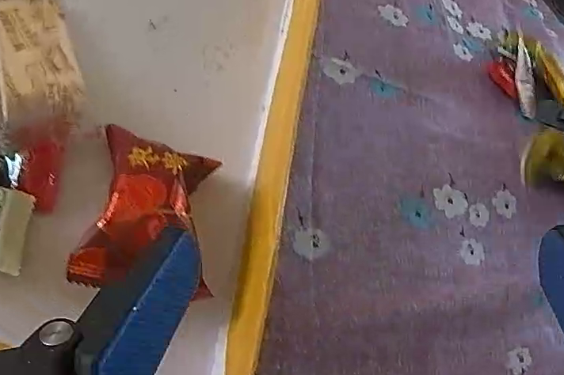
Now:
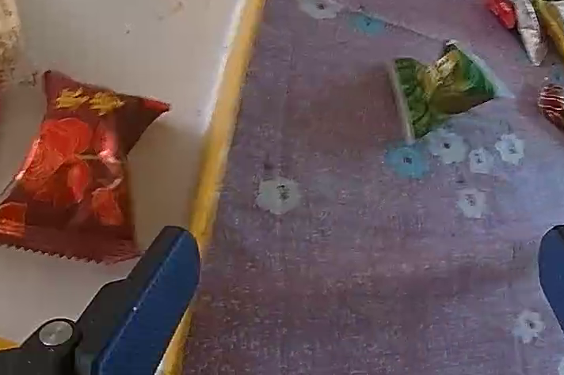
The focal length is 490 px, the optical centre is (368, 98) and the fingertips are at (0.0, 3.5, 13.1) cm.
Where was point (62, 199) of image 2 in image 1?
[137, 245]
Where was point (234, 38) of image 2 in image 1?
[272, 100]
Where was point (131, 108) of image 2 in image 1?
[192, 166]
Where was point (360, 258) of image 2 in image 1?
[380, 298]
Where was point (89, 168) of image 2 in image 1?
[165, 220]
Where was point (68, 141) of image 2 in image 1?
[146, 196]
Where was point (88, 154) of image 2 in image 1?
[165, 208]
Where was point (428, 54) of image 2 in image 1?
[434, 117]
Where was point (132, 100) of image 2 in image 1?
[194, 158]
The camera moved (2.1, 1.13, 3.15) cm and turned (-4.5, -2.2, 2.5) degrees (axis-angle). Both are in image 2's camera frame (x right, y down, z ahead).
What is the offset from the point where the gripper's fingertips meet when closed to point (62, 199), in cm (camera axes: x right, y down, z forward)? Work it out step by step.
Same point in image 1: (137, 245)
Lens distortion: too large to triangulate
Depth ≈ 11.8 cm
Right of the camera ≈ -8.7 cm
Down from the camera ≈ 2.9 cm
From the fingertips = (right, down, depth) - fingertips = (-8.7, 2.9, 11.8) - (0.0, 3.5, 13.1) = (-8.7, -0.6, -1.3) cm
If I closed now, would that point be between the fingertips? no
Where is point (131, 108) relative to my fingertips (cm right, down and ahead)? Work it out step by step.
Same point in image 1: (192, 166)
Lens distortion: too large to triangulate
Depth ≈ 15.2 cm
Right of the camera ≈ -8.0 cm
Down from the camera ≈ 0.3 cm
From the fingertips = (right, down, depth) - fingertips = (-8.0, 0.3, 15.2) - (0.0, 3.5, 13.1) = (-8.0, -3.2, 2.1) cm
If I closed now, would that point be between the fingertips? no
